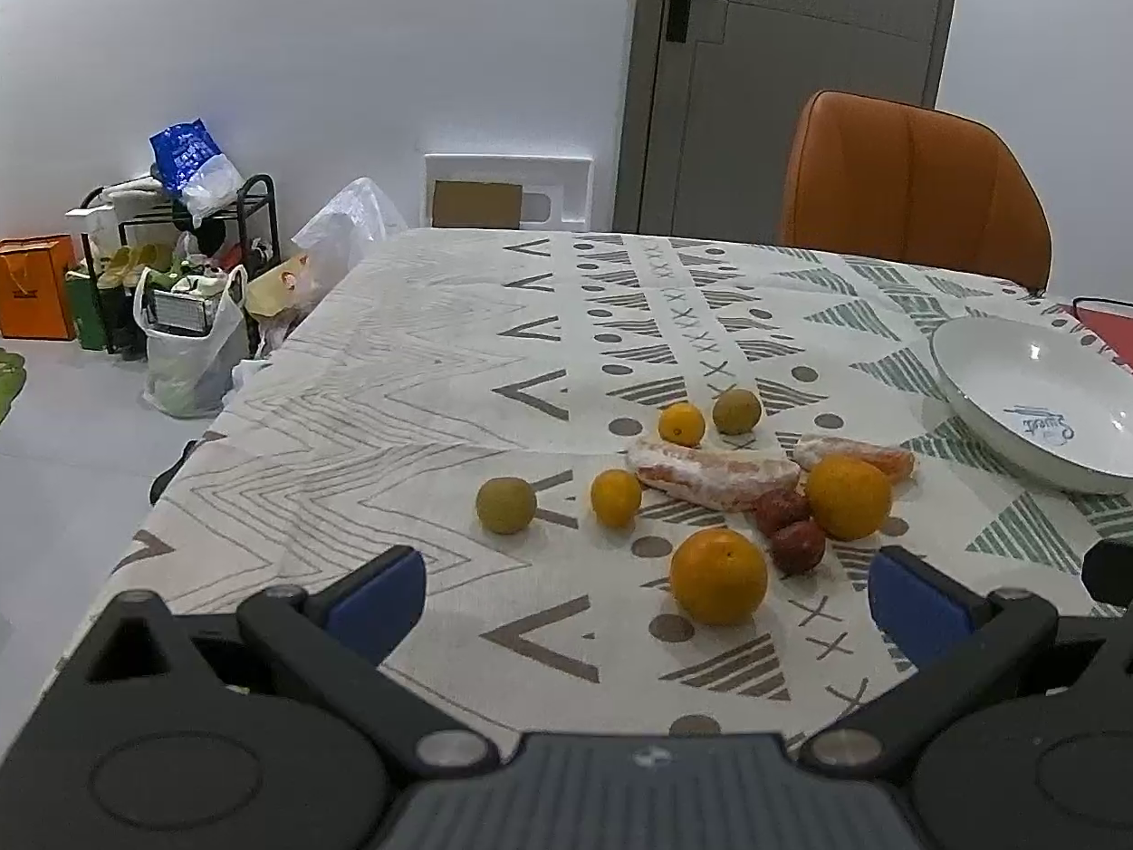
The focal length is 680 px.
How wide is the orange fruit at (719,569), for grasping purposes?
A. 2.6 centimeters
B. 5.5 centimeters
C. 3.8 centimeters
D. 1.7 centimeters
C.
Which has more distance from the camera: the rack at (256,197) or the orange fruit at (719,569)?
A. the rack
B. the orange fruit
A.
